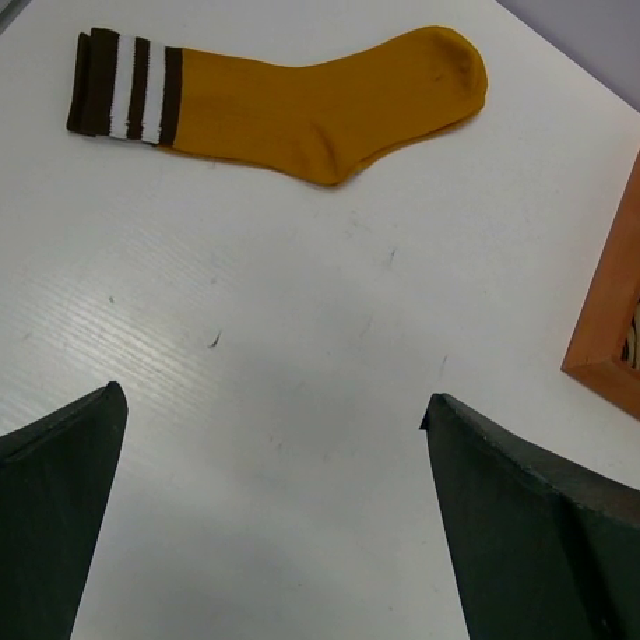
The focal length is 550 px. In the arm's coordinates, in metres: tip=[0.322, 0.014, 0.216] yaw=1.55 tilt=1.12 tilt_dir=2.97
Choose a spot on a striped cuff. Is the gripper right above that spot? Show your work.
Striped cuff: at (126, 90)
Going straight down, the gripper lands at: (188, 434)
Error right in the picture: about -0.056 m
Error up in the picture: about 0.220 m
Picture right, in the arm's axes = (cos(yaw), sin(yaw)) = (cos(1.55), sin(1.55)) = (0.021, 1.000)
Picture up, in the arm's axes = (-sin(yaw), cos(yaw)) = (-1.000, 0.021)
Move = error right * picture right + error up * picture up = -0.056 * (0.021, 1.000) + 0.220 * (-1.000, 0.021) = (-0.221, -0.051) m
New position = tip + move = (0.322, 0.014) + (-0.221, -0.051) = (0.101, -0.037) m
Length of the move = sqrt((-0.221)^2 + (-0.051)^2) = 0.227 m
Lined up (within 0.02 m)? 0.227 >= 0.02, so no
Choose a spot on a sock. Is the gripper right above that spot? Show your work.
Sock: at (316, 125)
Going straight down, the gripper lands at: (188, 434)
Error right in the picture: about 0.075 m
Error up in the picture: about 0.221 m
Picture right, in the arm's axes = (cos(yaw), sin(yaw)) = (cos(1.55), sin(1.55)) = (0.021, 1.000)
Picture up, in the arm's axes = (-sin(yaw), cos(yaw)) = (-1.000, 0.021)
Move = error right * picture right + error up * picture up = 0.075 * (0.021, 1.000) + 0.221 * (-1.000, 0.021) = (-0.219, 0.080) m
New position = tip + move = (0.322, 0.014) + (-0.219, 0.080) = (0.103, 0.094) m
Length of the move = sqrt((-0.219)^2 + 0.080^2) = 0.233 m
Lined up (within 0.02 m)? 0.233 >= 0.02, so no
